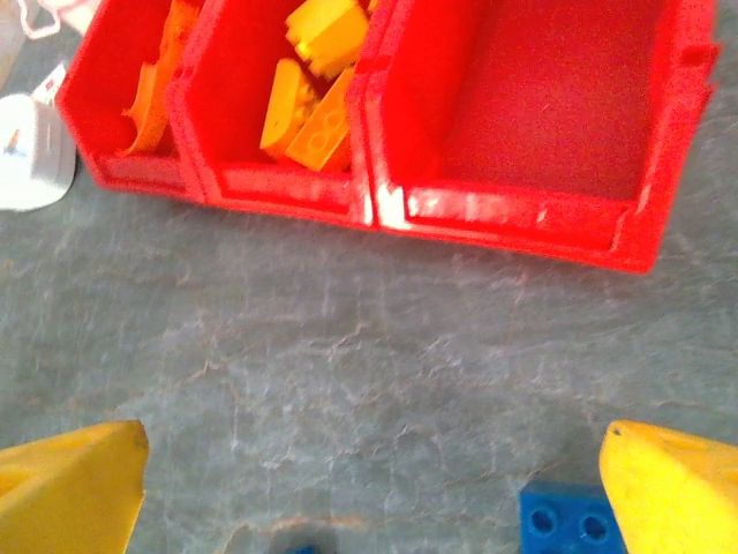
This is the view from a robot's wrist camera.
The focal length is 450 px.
After exchanging the two side halves of this picture, would the right half contain the small blue plastic brick near x=565, y=518? no
If this image were displayed mirrored, would the small blue plastic brick near x=565, y=518 show up on the right or left half? left
